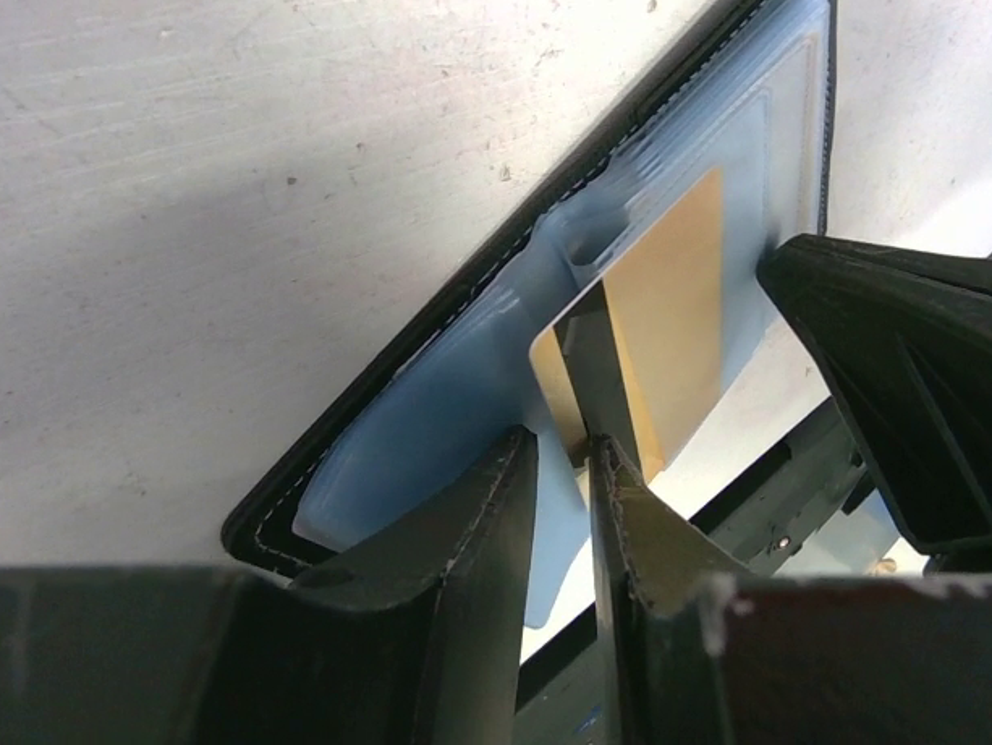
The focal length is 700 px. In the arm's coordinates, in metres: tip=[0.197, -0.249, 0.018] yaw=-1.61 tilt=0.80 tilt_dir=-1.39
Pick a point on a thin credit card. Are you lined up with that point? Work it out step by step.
Thin credit card: at (628, 349)
Spot straight below the gripper: (554, 440)
Error right in the picture ~ 0.022 m
Error up in the picture ~ 0.014 m
Picture right, in the arm's axes = (cos(yaw), sin(yaw)) = (cos(-1.61), sin(-1.61)) = (-0.039, -0.999)
Picture up, in the arm's axes = (-sin(yaw), cos(yaw)) = (0.999, -0.039)
Move = error right * picture right + error up * picture up = 0.022 * (-0.039, -0.999) + 0.014 * (0.999, -0.039) = (0.013, -0.023) m
Target = tip + move = (0.197, -0.249) + (0.013, -0.023) = (0.210, -0.272) m
Distance to move = sqrt(0.013**2 + (-0.023)**2) = 0.026 m
Lined up (within 0.02 m)? 0.026 >= 0.02, so no
